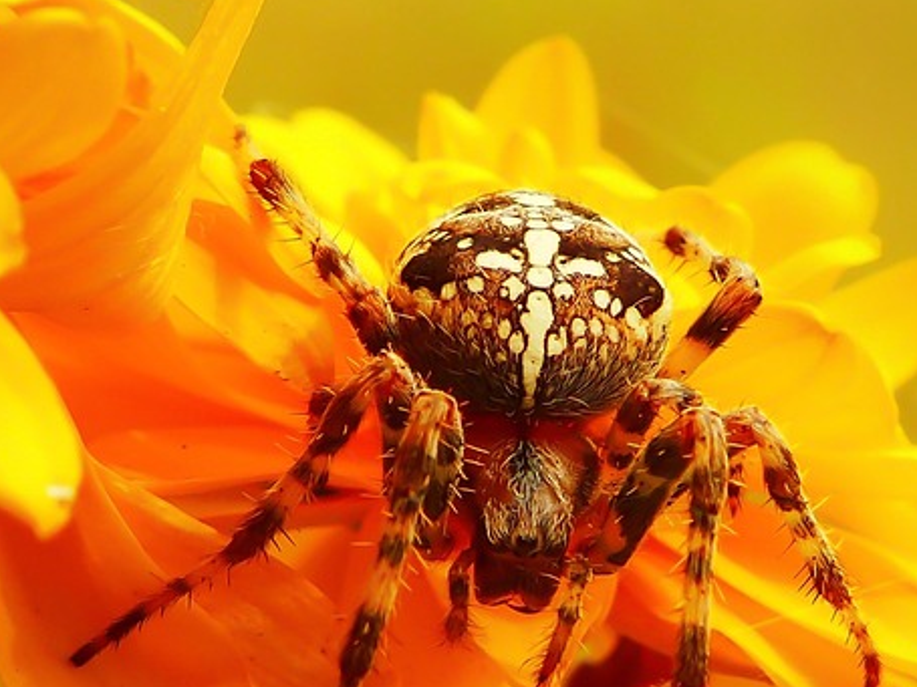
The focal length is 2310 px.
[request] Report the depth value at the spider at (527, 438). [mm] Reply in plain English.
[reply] Around 92 millimeters.
